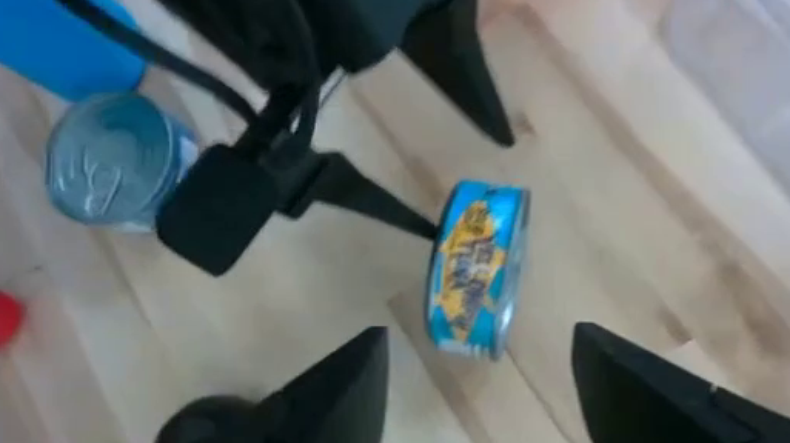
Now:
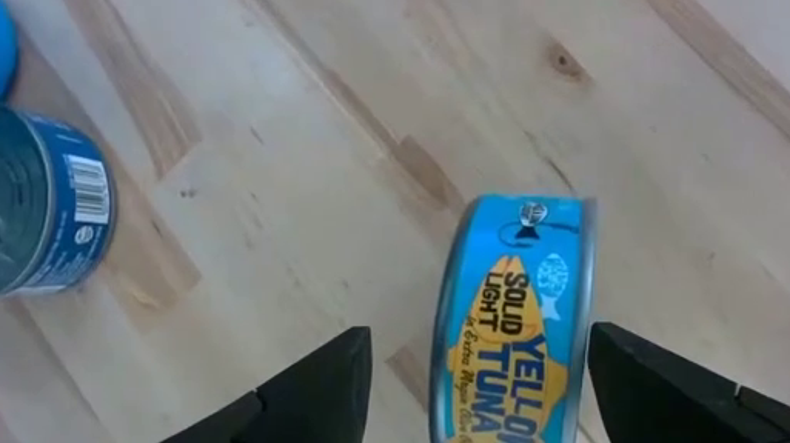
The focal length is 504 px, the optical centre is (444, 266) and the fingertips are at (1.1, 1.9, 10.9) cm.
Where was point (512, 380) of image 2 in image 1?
[474, 259]
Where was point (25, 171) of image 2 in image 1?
[150, 144]
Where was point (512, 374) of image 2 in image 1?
[475, 256]
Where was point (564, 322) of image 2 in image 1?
[505, 231]
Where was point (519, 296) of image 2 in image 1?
[483, 217]
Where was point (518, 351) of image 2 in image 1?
[480, 244]
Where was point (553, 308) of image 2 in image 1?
[500, 224]
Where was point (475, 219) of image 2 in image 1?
[459, 192]
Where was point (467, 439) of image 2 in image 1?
[447, 295]
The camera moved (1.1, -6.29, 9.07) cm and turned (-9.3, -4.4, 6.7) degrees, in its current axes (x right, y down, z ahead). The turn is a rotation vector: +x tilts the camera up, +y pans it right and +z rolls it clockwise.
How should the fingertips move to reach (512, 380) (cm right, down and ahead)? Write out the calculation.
Same point in image 1: (474, 259)
Lens distortion: small
Corrected for the turn = (474, 259) rotated by (9.3, 4.4, -6.7) degrees = (508, 170)
Parallax in y = 170 - 380 = -210 px
Pixels from centre = 170 - 266 = -96 px
Depth = (focal length * move down - pixels from centre * move ahead) / parallax = (504 * (-6.29) - (-96) * 9.07) / (-210) = (-3170.16 - (-870.72)) / (-210) = -2299.44 / (-210) = 10.9 cm
Right of the camera = (x - centre x) * depth / focal length = (512 - 444) * 10.9 / 504 = 1.5 cm
Down from the camera = (y - centre y) * depth / focal length = (380 - 266) * 10.9 / 504 = 2.5 cm
From the fingertips = (right, down, depth) - fingertips = (1.5, 2.5, 10.9) - (1.1, 1.9, 10.9) = (0.4, 0.6, 0.0) cm
If I closed now, would that point be between the fingertips? yes
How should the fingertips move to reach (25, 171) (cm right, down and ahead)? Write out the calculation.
Same point in image 1: (150, 144)
Lens distortion: small
Corrected for the turn = (150, 144) rotated by (9.3, 4.4, -6.7) degrees = (171, 95)
Parallax in x = 171 - 25 = 146 px
Pixels from centre = 171 - 444 = -273 px
Depth = (focal length * move right - pixels from centre * move ahead) / parallax = (504 * 1.1 - (-273) * 9.07) / 146 = (554.4 - (-2476.11)) / 146 = 3030.51 / 146 = 20.8 cm
Right of the camera: about -17.6 cm
Down from the camera: about -4.0 cm
From the fingertips = (right, down, depth) - fingertips = (-17.6, -4.0, 20.8) - (1.1, 1.9, 10.9) = (-18.7, -5.9, 9.9) cm
If I closed now, would that point be between the fingertips? no
